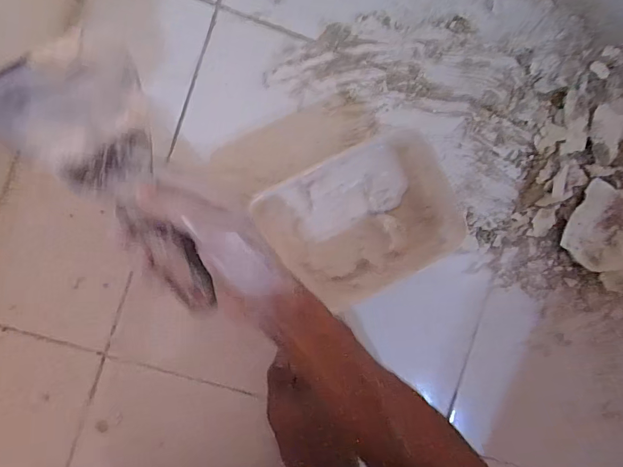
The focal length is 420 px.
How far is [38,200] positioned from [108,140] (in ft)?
0.707

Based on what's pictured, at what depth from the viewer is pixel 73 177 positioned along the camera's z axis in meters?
0.280

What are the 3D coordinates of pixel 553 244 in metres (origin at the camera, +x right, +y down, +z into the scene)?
(0.293, 0.013, 0.509)

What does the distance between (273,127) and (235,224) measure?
21.9cm

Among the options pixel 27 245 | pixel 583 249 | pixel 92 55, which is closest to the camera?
pixel 92 55

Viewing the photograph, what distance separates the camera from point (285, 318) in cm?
31.4

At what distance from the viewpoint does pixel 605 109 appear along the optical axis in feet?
1.696

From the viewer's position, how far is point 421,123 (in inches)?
19.25

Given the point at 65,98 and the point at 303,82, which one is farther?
the point at 303,82

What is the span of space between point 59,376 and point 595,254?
0.618 meters

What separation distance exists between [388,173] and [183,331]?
11.47 inches

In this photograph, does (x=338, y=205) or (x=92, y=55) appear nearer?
(x=92, y=55)

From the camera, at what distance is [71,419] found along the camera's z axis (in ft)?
1.523

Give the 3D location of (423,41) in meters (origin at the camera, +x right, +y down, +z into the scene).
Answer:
(0.130, -0.224, 0.490)

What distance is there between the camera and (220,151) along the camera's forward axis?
0.464 meters

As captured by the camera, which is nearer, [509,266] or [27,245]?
[27,245]

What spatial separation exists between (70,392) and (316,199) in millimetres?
344

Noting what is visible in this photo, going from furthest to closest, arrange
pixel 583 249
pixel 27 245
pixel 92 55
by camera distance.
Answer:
pixel 583 249
pixel 27 245
pixel 92 55

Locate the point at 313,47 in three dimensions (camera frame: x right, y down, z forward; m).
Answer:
(0.002, -0.209, 0.471)

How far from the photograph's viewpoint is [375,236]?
461mm

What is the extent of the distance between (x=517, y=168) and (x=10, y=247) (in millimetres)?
578

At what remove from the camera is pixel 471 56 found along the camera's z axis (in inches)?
19.65

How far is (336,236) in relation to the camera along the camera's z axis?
468 mm
